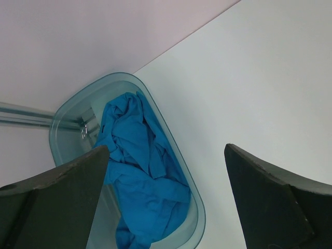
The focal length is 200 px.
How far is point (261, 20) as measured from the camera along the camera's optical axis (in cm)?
40.0

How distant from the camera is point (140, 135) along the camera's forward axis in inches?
16.04

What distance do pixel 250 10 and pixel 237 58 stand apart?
0.332 feet

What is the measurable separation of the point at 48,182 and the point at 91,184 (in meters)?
0.04

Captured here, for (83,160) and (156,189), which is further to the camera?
(156,189)

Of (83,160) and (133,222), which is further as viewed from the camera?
(133,222)

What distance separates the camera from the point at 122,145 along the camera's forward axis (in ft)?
1.39

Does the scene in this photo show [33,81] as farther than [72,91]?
No

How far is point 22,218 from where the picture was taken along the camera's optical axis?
0.206 ft

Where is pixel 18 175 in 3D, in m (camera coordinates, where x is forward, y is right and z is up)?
(0.354, -0.264, -0.086)

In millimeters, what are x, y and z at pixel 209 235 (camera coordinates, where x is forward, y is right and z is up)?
(393, 81, -213)

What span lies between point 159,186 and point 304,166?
10.35 inches

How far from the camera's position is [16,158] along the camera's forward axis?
0.37 m

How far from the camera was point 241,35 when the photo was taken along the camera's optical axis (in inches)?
16.10

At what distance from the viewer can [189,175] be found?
0.34m

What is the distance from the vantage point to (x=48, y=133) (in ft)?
1.46

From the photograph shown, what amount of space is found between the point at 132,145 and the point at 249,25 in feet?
1.12
